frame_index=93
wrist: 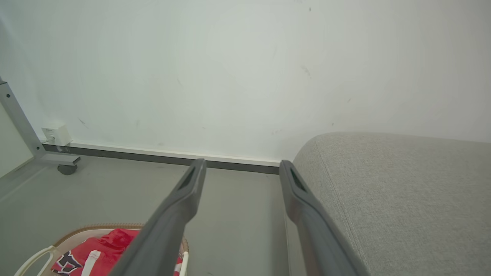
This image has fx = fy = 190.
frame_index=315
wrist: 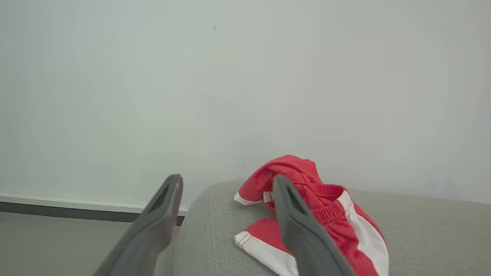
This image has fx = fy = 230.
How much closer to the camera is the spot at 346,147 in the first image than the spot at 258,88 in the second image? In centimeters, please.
24.2 cm
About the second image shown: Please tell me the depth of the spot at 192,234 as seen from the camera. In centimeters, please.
approx. 33.9 cm
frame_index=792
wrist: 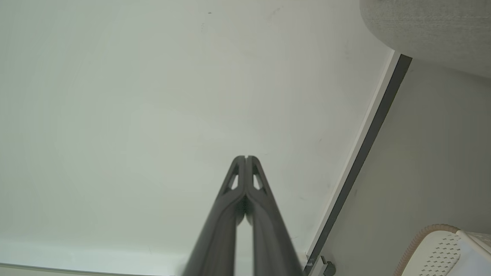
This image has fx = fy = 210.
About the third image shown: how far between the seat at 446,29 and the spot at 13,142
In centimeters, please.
approx. 110.7 cm
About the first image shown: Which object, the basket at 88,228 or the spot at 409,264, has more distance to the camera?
the basket at 88,228
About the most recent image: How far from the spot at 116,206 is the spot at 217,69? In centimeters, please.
approx. 68.6 cm
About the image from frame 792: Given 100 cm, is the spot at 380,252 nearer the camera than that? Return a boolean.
true
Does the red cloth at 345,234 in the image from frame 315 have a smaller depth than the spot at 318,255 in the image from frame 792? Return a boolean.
true
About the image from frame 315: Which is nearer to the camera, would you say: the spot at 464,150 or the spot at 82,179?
the spot at 82,179
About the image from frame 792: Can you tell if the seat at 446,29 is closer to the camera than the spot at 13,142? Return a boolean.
true
